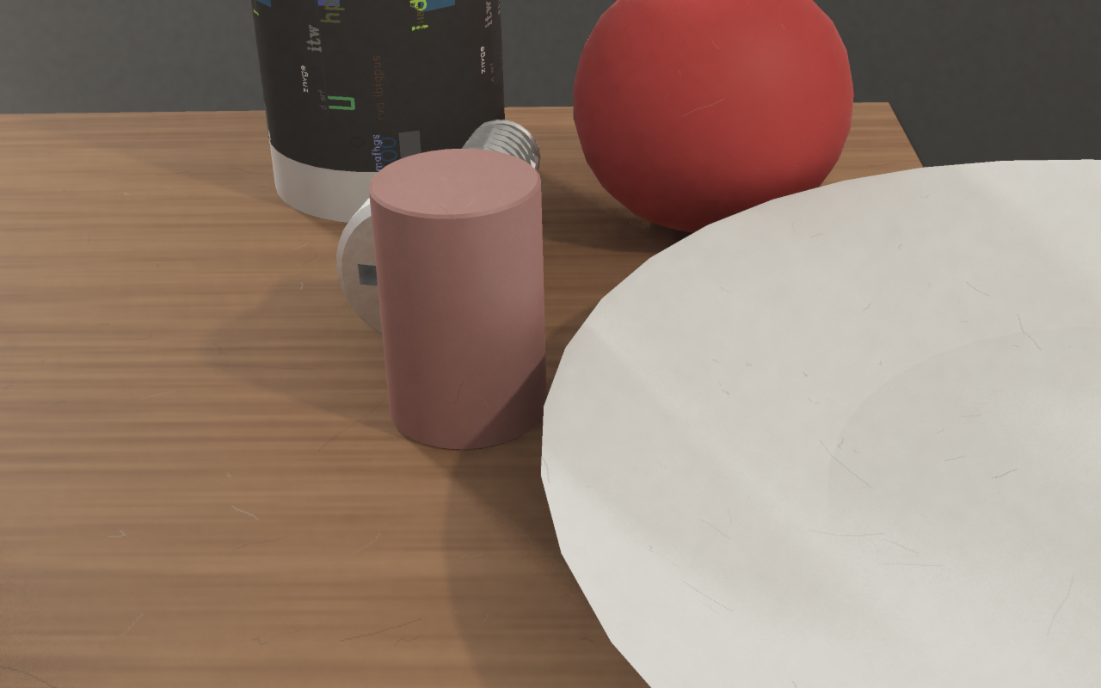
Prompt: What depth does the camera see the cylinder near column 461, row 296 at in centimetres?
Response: Approximately 26.4 cm

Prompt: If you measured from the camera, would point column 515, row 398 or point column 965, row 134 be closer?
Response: Point column 515, row 398

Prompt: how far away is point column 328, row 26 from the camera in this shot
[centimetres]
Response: Approximately 35.0 cm

